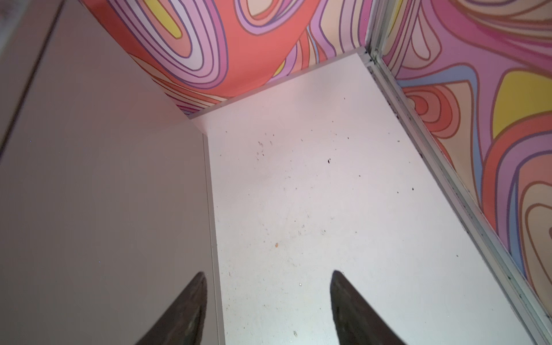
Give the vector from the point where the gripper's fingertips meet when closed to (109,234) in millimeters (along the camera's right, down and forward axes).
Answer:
(-166, 13, 114)

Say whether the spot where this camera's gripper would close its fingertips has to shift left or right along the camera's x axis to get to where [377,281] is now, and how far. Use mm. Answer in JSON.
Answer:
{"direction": "right", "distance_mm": 191}

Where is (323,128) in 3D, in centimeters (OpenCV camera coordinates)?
(13.8, -9.4, 45.3)

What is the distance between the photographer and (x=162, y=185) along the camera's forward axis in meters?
0.312

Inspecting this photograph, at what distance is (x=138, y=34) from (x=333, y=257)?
58.5cm

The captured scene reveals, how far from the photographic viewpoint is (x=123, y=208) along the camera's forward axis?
0.765ft

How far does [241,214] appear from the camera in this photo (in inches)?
16.94

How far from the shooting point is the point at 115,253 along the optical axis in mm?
210

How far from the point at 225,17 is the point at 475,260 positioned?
61.8cm

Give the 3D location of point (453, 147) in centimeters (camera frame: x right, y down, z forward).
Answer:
(37.4, -4.4, 38.1)

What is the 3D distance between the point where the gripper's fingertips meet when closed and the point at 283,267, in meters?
0.304

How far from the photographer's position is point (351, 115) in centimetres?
44.7

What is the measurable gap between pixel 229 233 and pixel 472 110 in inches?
19.26

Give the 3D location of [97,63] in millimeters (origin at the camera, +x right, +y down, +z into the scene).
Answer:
(-216, -132, 250)

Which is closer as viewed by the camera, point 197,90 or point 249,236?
point 249,236

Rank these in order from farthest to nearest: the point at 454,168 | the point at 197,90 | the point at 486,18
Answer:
the point at 197,90 > the point at 454,168 > the point at 486,18

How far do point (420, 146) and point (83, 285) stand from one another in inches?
21.58

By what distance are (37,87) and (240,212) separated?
1.108 ft

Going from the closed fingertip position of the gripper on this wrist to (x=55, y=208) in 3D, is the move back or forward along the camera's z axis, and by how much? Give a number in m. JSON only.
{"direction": "forward", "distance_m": 0.072}

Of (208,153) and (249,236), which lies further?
(208,153)

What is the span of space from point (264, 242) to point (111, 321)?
256 mm

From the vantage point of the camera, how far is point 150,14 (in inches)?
15.35

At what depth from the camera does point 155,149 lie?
321mm

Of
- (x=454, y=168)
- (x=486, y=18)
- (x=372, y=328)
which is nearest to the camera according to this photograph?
(x=372, y=328)

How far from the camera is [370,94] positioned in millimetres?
454

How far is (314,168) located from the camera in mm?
424

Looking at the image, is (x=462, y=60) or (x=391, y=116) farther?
(x=391, y=116)
